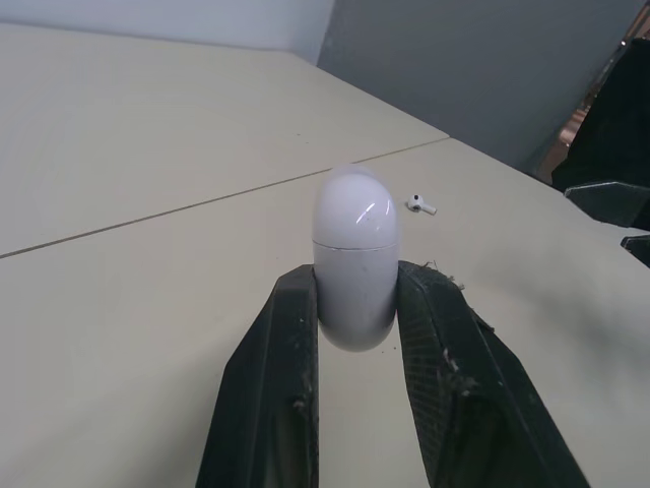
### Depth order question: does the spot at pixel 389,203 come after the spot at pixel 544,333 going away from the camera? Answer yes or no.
no

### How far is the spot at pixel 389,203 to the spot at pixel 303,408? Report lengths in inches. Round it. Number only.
2

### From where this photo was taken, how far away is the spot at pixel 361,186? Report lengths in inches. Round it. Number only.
3

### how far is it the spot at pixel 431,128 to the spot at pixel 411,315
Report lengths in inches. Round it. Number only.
29

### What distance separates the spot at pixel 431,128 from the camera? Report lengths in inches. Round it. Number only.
30

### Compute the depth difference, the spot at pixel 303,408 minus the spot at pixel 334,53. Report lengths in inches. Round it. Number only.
-34

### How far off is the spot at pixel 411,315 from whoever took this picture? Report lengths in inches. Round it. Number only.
3

